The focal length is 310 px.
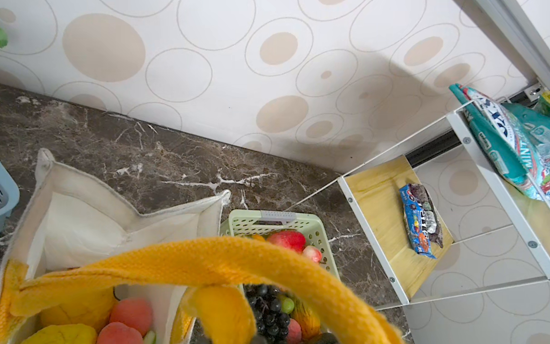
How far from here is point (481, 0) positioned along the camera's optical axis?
44.4cm

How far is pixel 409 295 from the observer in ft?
1.633

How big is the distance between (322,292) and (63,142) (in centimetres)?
44.4

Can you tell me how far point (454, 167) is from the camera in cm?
82.0

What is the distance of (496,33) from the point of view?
56.1 cm

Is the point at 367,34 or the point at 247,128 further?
the point at 247,128

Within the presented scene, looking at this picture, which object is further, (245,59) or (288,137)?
(288,137)

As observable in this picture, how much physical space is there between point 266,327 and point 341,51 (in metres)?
0.413

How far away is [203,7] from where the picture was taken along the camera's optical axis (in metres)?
0.388

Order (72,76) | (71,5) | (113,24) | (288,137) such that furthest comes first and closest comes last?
(288,137)
(72,76)
(113,24)
(71,5)

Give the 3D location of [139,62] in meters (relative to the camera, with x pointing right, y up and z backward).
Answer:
(-0.200, 0.150, -0.425)

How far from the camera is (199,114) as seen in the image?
55.1 centimetres

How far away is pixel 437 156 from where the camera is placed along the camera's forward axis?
851 mm

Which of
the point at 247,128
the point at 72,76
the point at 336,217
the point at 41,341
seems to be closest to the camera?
the point at 41,341

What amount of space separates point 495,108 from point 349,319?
43.1 centimetres

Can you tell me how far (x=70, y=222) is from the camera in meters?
0.208

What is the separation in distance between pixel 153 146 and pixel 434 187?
702 millimetres

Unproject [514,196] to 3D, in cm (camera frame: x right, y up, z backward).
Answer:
(27.5, -2.8, -40.5)

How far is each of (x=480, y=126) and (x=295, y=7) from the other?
0.265m

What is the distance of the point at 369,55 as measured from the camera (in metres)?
0.539

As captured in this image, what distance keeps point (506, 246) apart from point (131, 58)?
813 millimetres

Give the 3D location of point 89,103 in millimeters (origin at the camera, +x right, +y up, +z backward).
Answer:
(-297, 103, -450)

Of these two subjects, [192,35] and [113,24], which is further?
[192,35]
